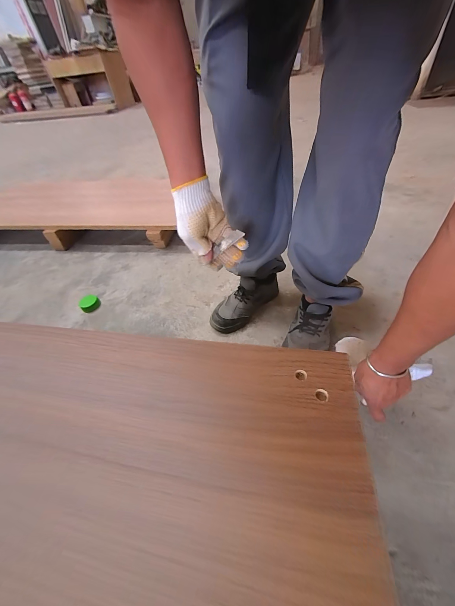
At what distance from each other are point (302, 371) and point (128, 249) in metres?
0.990

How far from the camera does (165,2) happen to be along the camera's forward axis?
29.5 centimetres

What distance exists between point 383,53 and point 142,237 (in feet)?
3.284

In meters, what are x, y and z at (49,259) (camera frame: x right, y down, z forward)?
(-0.741, -0.181, 0.985)

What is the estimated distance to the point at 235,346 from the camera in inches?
10.94

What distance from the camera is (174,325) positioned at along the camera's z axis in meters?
0.731

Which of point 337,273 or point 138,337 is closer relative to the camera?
point 138,337

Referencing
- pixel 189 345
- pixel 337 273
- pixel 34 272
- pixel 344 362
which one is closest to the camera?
pixel 344 362

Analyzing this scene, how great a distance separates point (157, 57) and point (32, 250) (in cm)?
107.8

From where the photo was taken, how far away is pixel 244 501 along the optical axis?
19.3 centimetres

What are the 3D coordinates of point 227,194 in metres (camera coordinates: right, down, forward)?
(0.000, -0.228, 0.498)

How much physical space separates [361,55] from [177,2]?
0.250 m

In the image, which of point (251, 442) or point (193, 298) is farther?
point (193, 298)

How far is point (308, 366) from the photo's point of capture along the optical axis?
26.0 cm

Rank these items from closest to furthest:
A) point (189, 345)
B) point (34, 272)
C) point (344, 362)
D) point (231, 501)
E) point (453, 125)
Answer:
1. point (231, 501)
2. point (344, 362)
3. point (189, 345)
4. point (34, 272)
5. point (453, 125)

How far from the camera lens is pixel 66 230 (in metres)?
1.049

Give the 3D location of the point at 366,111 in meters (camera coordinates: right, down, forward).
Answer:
(0.190, -0.261, 0.323)

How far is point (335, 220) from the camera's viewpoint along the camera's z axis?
0.403 metres

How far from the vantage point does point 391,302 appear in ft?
2.456

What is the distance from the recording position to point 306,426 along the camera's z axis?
21.7 centimetres

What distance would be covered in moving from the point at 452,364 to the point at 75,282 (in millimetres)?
1197

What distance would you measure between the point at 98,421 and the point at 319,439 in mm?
214

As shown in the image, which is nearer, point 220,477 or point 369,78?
point 220,477
